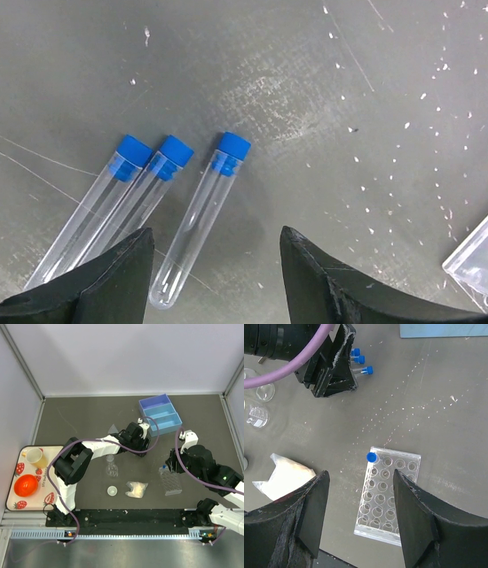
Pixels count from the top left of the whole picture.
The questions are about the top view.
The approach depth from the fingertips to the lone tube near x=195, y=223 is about 0.4 in.
